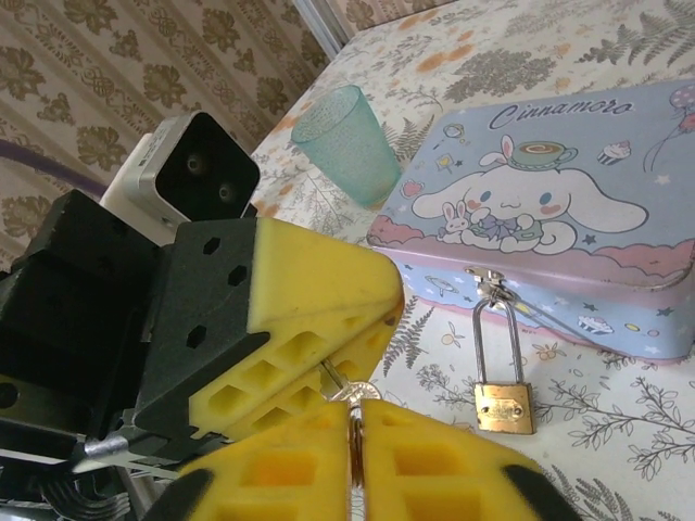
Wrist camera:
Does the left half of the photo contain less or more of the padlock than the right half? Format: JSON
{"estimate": "less"}

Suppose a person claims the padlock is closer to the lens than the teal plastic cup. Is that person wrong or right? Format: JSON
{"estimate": "right"}

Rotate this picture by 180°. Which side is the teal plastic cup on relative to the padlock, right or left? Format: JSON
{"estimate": "right"}

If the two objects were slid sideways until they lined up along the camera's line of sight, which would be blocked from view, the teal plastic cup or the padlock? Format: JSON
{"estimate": "the teal plastic cup"}

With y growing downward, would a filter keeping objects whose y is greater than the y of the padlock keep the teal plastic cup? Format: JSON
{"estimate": "no"}

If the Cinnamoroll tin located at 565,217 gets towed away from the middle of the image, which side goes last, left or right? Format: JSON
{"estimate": "left"}

